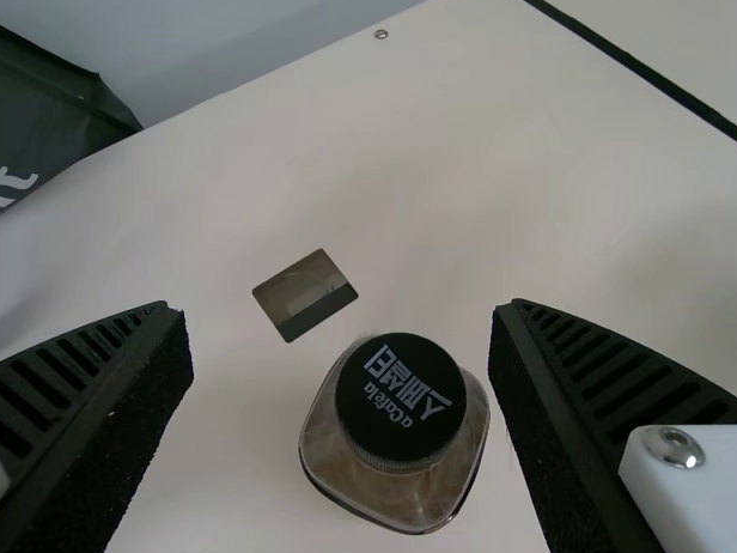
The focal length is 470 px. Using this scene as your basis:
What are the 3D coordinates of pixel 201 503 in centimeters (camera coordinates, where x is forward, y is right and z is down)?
(27.7, -9.9, 13.5)

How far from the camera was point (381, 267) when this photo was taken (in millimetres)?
349

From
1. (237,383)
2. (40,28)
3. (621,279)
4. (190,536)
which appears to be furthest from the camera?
(40,28)

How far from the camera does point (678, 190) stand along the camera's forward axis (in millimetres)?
376

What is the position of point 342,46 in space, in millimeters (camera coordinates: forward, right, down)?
(471, -26, -234)

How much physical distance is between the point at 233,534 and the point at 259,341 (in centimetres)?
11.8

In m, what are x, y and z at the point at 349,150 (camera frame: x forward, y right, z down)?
(0.404, -0.016, -0.109)

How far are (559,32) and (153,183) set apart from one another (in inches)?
16.66

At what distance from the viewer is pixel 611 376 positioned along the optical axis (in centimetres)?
8.7

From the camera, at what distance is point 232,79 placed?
65.0 centimetres

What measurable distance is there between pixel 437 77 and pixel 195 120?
23.1cm

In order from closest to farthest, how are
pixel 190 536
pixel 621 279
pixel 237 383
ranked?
pixel 190 536 < pixel 237 383 < pixel 621 279

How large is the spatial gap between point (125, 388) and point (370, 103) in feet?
1.28

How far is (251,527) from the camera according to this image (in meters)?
0.27

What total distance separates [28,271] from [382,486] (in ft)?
1.11

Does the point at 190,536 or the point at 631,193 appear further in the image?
the point at 631,193

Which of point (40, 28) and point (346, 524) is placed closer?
point (346, 524)

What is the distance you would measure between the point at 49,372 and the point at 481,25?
51.6 centimetres

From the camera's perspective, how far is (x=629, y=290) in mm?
336

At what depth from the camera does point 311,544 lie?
26.6 cm

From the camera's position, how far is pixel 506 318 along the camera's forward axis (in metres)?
0.11

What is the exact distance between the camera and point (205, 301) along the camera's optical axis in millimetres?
339

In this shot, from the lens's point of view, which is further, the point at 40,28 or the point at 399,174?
the point at 40,28
